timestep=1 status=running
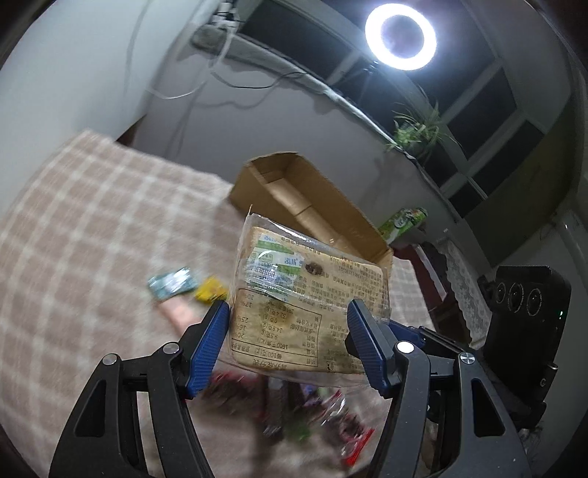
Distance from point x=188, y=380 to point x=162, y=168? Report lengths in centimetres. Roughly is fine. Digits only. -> 30
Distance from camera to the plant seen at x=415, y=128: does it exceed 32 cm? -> yes
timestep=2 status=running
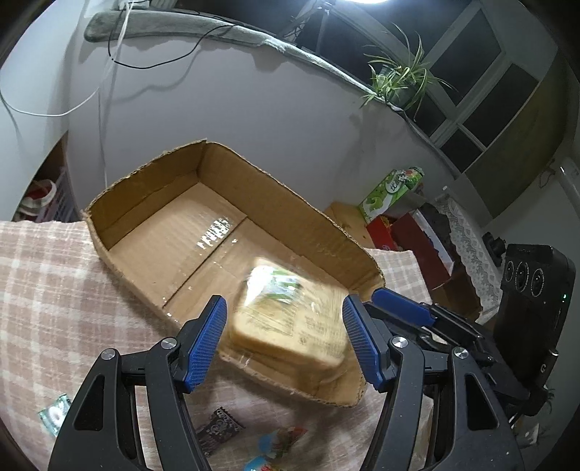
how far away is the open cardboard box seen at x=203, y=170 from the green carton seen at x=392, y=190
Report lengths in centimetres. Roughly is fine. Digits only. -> 77
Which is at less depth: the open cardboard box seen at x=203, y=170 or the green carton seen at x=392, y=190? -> open cardboard box
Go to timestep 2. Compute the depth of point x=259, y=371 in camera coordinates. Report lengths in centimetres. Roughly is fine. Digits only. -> 17
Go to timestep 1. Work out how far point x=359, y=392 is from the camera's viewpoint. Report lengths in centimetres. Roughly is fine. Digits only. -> 24
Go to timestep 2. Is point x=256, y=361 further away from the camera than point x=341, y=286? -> no
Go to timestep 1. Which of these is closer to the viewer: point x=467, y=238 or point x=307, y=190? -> point x=307, y=190
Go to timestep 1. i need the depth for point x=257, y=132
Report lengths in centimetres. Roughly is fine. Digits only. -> 65
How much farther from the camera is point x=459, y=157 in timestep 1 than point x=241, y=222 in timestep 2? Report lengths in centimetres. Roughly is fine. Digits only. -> 132
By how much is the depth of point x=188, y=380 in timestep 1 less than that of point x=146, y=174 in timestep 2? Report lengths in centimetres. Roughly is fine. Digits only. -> 11
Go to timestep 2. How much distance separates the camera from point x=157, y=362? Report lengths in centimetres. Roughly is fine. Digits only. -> 6
